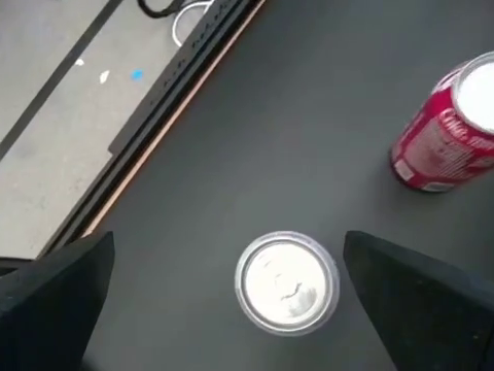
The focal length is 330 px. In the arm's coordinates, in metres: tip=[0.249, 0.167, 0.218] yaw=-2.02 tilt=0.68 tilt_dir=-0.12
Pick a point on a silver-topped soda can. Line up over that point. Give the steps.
Silver-topped soda can: pixel (286, 280)
Spot straight below the gripper: (264, 265)
Gap right in the image ≈ 0.013 m
Gap up in the image ≈ -0.010 m
Image right, in the arm's axes = (cos(yaw), sin(yaw)) = (cos(-2.02), sin(-2.02)) = (-0.434, -0.901)
Image up, in the arm's axes = (-sin(yaw), cos(yaw)) = (0.901, -0.434)
Move = gap right × image right + gap up × image up = 0.013 × (-0.434, -0.901) + (-0.010) × (0.901, -0.434) = (-0.015, -0.007) m
New position = tip + move = (0.249, 0.167) + (-0.015, -0.007) = (0.234, 0.160) m
Length of the move = √((-0.015)² + (-0.007)²) = 0.017 m
Lined up already (within 0.02 m)? 0.017 < 0.02, so yes
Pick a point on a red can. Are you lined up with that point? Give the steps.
Red can: pixel (464, 123)
Spot straight below the gripper: (264, 265)
Gap right in the image ≈ 0.123 m
Gap up in the image ≈ 0.079 m
Image right, in the arm's axes = (cos(yaw), sin(yaw)) = (cos(-2.02), sin(-2.02)) = (-0.434, -0.901)
Image up, in the arm's axes = (-sin(yaw), cos(yaw)) = (0.901, -0.434)
Move = gap right × image right + gap up × image up = 0.123 × (-0.434, -0.901) + 0.079 × (0.901, -0.434) = (0.018, -0.145) m
New position = tip + move = (0.249, 0.167) + (0.018, -0.145) = (0.267, 0.022) m
Length of the move = √(0.018² + (-0.145)²) = 0.146 m
Lined up (within 0.02 m)? 0.146 ≥ 0.02, so no
